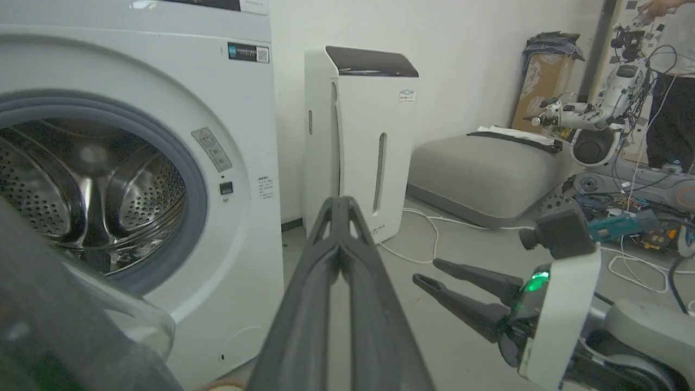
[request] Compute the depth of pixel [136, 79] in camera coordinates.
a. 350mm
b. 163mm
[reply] a.
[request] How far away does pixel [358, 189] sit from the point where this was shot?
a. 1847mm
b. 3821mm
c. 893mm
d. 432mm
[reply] c.
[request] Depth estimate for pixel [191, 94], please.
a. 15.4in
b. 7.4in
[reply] a.
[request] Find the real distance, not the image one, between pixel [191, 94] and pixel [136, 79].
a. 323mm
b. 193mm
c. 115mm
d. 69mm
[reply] d.
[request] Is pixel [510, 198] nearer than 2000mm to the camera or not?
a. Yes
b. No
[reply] a.
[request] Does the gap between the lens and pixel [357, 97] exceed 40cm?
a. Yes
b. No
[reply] a.
